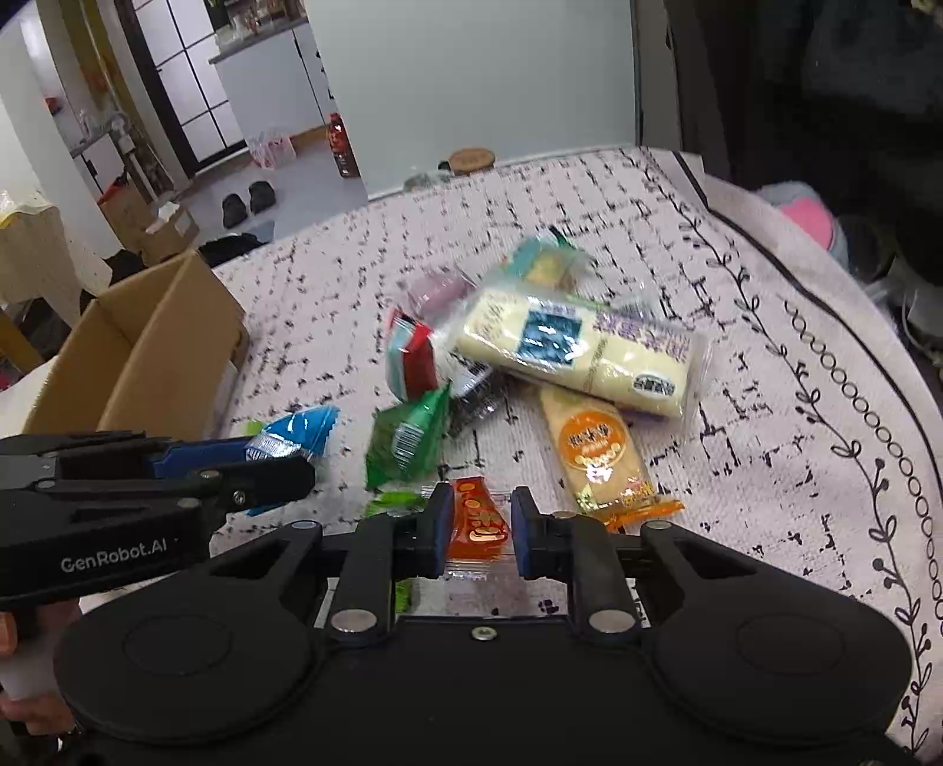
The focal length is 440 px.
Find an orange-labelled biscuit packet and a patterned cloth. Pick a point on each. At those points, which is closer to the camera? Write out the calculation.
Orange-labelled biscuit packet: pixel (596, 454), depth: about 19.4 cm
Patterned cloth: pixel (736, 366), depth: about 21.7 cm
Depths: 19.4 < 21.7
Closer: orange-labelled biscuit packet
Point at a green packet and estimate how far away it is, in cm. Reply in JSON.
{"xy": [404, 442], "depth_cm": 20.4}
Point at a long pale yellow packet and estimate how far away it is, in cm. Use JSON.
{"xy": [578, 353], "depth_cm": 20.3}
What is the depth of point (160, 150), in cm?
211.6
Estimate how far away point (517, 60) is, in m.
1.03
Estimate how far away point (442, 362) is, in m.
0.25
